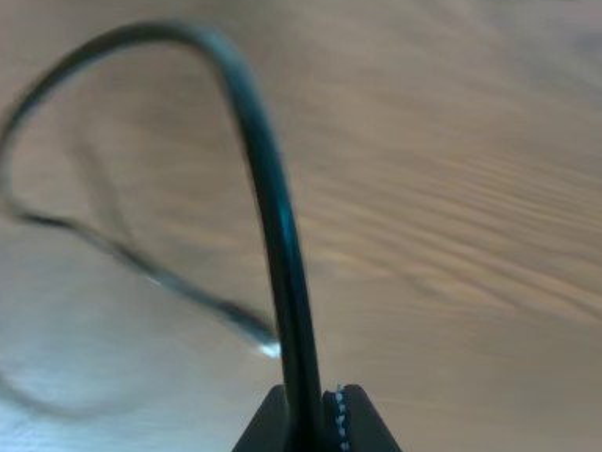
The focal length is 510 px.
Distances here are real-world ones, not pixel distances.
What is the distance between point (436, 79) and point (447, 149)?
0.184ft

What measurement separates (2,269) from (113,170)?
0.270ft

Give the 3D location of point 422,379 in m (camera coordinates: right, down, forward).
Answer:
(0.089, 0.112, 0.369)

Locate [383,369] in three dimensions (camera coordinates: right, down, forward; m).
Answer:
(0.059, 0.102, 0.360)

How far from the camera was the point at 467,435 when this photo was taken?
1.242 ft

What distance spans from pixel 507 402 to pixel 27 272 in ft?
1.15

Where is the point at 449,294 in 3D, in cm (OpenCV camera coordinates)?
(11.3, 5.2, 38.3)

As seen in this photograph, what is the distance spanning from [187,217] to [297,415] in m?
0.26

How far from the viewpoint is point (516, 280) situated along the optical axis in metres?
0.41

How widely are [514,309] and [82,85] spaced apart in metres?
0.35

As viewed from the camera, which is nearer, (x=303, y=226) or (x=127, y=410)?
(x=127, y=410)

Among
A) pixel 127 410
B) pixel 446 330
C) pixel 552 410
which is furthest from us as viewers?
pixel 552 410

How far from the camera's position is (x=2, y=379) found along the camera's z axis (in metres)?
0.28

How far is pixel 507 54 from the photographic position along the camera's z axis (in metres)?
0.42

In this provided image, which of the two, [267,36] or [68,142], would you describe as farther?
[267,36]

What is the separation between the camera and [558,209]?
1.403 feet

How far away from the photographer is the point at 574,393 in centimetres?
41.6

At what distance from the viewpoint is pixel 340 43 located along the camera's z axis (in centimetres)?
37.1

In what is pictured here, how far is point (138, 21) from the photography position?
0.33 m

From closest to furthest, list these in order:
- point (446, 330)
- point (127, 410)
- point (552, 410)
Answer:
point (127, 410), point (446, 330), point (552, 410)

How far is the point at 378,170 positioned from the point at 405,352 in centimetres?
13.4

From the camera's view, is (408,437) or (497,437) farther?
(497,437)

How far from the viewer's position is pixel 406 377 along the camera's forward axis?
365 mm
